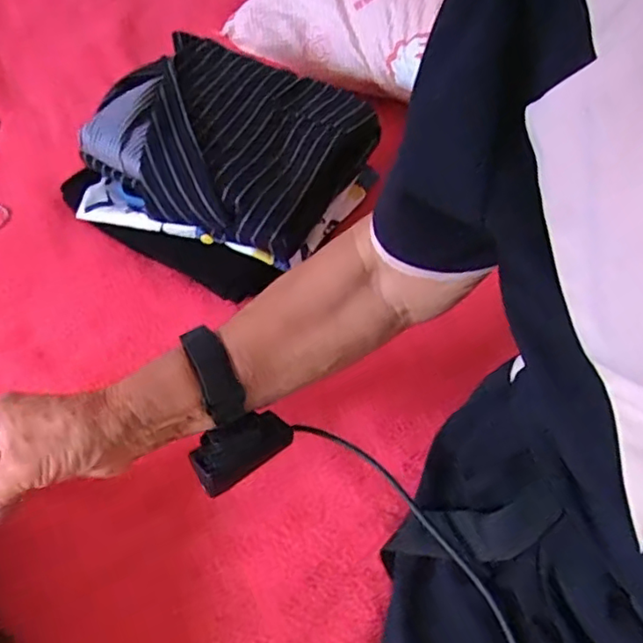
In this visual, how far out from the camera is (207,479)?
1.354ft

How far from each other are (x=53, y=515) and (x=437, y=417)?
0.331 m

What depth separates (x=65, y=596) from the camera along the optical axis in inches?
17.26

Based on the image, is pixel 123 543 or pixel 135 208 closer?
pixel 123 543

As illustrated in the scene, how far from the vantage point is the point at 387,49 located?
742mm

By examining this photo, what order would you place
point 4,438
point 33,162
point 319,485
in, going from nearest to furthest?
point 4,438, point 319,485, point 33,162

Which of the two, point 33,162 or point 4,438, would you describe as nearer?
point 4,438

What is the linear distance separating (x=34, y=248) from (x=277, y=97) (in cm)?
31.7

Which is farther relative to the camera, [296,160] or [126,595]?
[296,160]

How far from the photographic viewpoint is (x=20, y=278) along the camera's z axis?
646mm

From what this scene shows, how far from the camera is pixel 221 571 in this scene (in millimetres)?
467

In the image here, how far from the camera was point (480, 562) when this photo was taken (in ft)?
1.298

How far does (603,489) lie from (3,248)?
0.635 m

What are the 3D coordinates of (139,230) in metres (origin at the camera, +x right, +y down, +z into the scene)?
(-0.195, -0.097, 0.644)

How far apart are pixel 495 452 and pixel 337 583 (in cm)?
16.8

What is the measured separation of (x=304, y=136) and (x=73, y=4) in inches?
34.21

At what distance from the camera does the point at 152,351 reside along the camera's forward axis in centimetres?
60.3

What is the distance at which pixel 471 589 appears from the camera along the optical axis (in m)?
0.396

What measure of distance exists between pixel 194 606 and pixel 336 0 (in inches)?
28.13

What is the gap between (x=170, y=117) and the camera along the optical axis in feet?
2.018

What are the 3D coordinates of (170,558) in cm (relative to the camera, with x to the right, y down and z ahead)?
(-11.7, 18.3, 46.5)

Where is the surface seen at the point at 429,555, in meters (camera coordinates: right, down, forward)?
(0.075, 0.164, 0.421)

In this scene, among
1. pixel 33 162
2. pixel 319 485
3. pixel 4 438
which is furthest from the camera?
pixel 33 162
